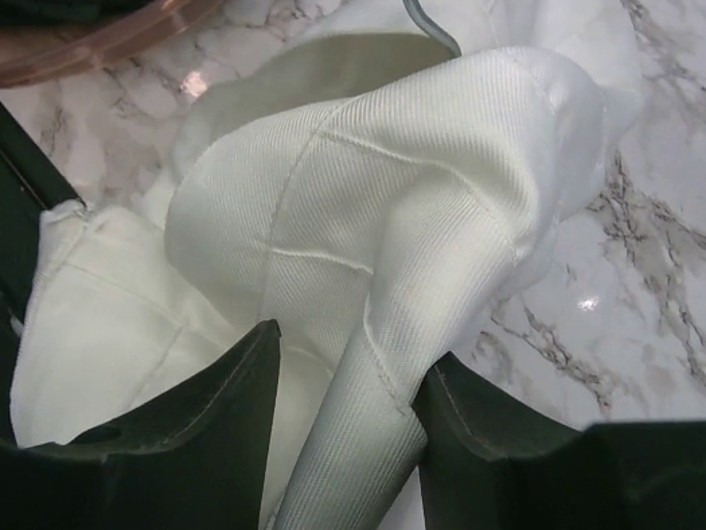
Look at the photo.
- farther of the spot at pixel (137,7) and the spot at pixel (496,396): spot at pixel (137,7)
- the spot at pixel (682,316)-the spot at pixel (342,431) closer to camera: spot at pixel (342,431)
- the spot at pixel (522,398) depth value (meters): 0.409
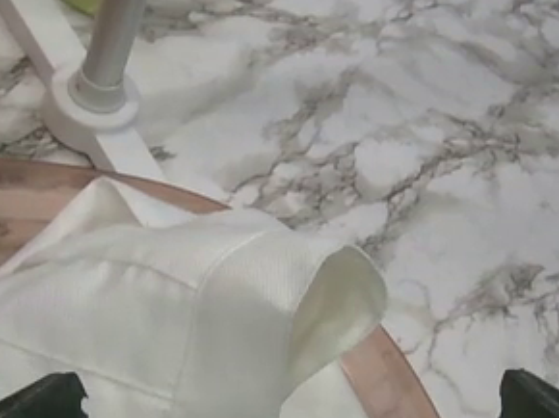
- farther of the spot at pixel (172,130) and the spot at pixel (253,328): spot at pixel (172,130)
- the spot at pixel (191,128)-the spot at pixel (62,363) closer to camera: spot at pixel (62,363)
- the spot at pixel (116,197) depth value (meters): 0.318
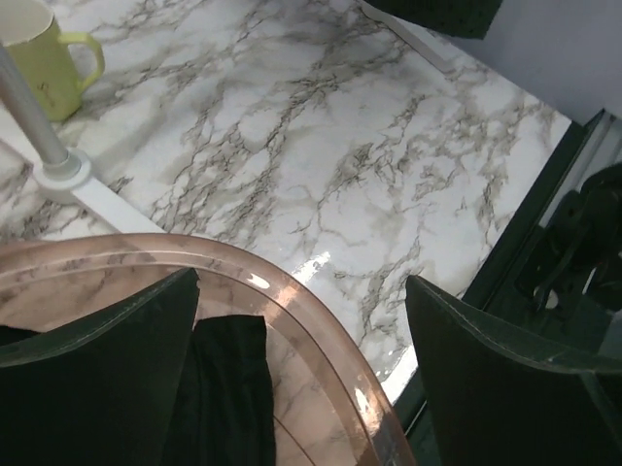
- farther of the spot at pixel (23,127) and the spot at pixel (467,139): spot at pixel (467,139)
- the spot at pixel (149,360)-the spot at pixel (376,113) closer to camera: spot at pixel (149,360)
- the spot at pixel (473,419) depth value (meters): 0.084
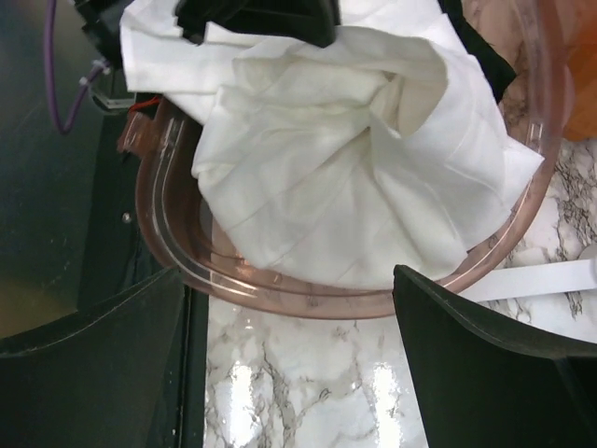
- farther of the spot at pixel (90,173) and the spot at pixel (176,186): spot at pixel (90,173)
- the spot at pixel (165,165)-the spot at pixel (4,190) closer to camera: spot at pixel (165,165)
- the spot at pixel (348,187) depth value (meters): 0.287
